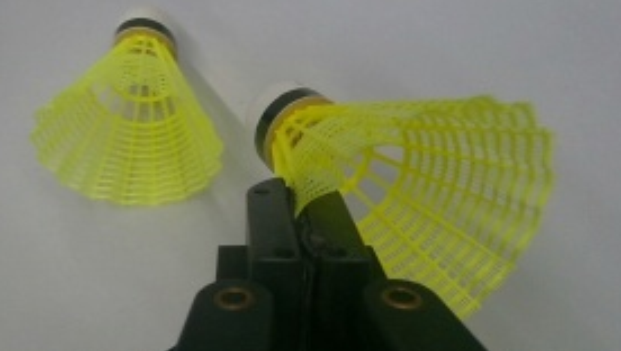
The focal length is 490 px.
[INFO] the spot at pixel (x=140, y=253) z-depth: 0.186 meters.
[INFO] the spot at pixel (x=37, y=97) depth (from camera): 0.209 meters.
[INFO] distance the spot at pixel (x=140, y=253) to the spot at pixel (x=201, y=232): 0.025 meters.
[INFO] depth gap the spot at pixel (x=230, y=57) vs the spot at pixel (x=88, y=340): 0.044 meters.
